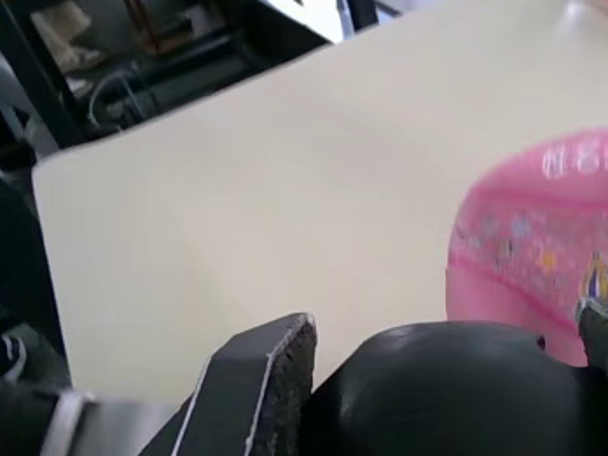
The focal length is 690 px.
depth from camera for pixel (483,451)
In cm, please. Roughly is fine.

7 centimeters.

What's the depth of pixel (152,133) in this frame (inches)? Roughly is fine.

31 inches.

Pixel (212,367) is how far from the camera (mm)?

76 millimeters.

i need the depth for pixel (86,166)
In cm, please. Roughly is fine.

77 centimeters.

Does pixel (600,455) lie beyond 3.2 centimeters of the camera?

Yes.

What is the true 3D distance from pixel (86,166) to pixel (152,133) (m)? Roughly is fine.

0.08 meters.

